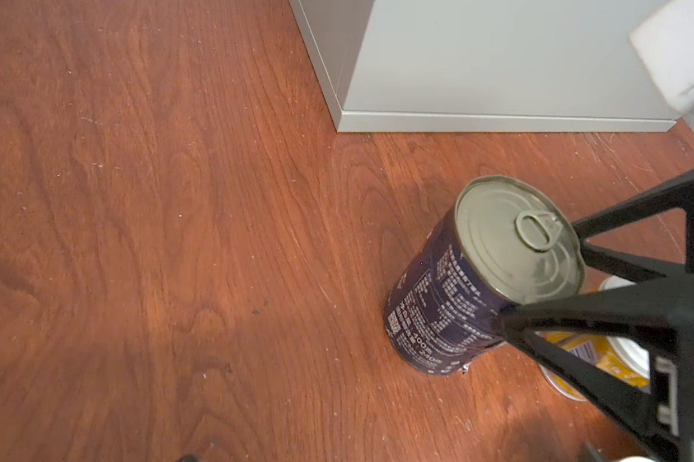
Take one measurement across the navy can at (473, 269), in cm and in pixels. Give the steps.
Real size ≈ 12.3 cm
Endpoints: (385, 327), (560, 213)
Apparent size = sqrt((560 - 385)^2 + (327 - 213)^2) = 209 px
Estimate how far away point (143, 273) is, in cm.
22.1
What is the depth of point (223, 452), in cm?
19.4
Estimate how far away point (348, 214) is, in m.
0.292
